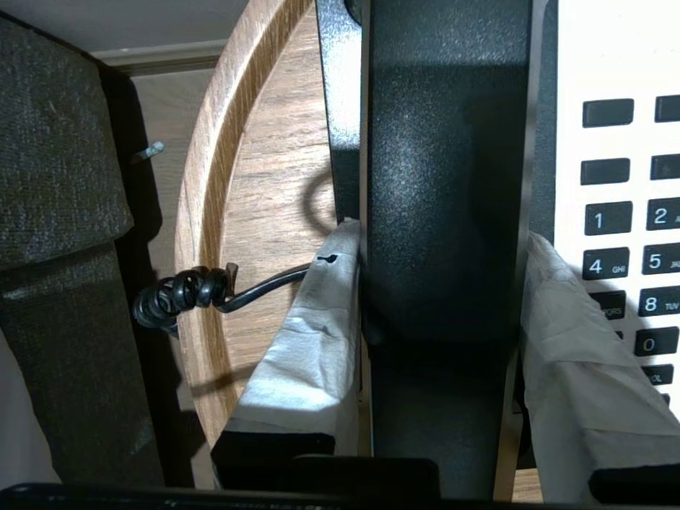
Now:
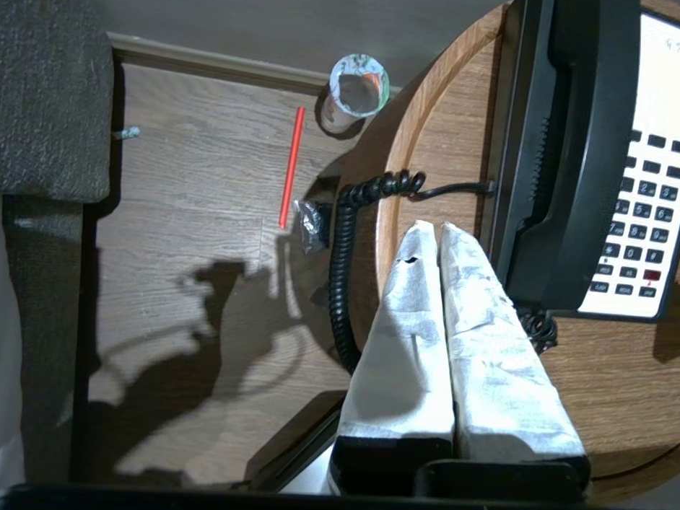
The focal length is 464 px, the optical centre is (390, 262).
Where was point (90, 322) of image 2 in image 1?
[164, 340]
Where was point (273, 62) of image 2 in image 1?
hidden
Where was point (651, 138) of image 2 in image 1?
[664, 105]
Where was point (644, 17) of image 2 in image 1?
out of view
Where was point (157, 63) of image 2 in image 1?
[161, 68]
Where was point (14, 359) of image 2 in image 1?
[27, 434]
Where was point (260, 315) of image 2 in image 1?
hidden
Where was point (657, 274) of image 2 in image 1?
out of view
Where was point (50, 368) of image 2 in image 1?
[103, 411]
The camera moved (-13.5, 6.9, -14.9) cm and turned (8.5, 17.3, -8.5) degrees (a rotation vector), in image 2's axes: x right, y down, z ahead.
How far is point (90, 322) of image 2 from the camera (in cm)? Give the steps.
In image 1: (164, 340)
Lens distortion: small
With the camera's turn undone = (164, 340) rotated by (-8.5, -17.3, 8.5) degrees = (-79, 385)
Parallax in x = -79 - 90 = -169 px
Pixels from centre = -79 - 390 = -469 px
Depth = (focal length * move right - pixels from centre * move ahead) / parallax = (464 * (-13.5) - (-469) * (-14.9)) / (-169) = (-6264 - 6988.1) / (-169) = -13252.1 / (-169) = 78.4 cm
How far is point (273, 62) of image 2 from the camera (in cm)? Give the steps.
In image 1: hidden, so can't triangulate
Depth ≈ 79.5 cm
